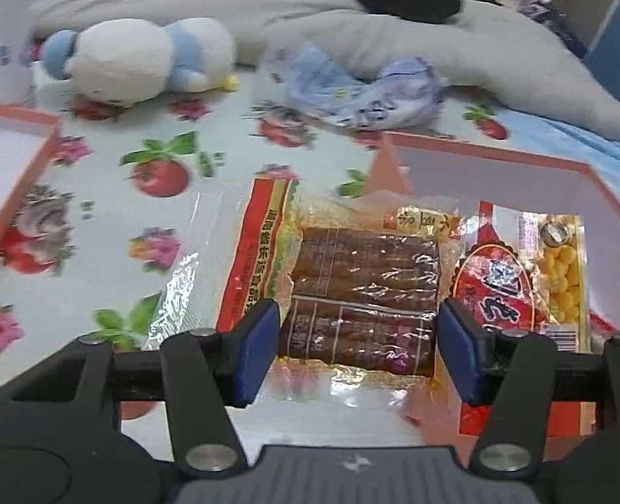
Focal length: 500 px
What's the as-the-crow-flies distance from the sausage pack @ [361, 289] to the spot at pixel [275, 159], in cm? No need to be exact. roughly 47 cm
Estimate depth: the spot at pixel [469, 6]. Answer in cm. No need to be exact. roughly 110 cm
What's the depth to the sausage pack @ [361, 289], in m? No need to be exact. roughly 0.16 m
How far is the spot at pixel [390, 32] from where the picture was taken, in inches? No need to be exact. roughly 32 in
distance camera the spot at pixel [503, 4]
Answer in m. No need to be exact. roughly 1.46 m
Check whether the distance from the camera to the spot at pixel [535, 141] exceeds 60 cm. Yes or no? yes
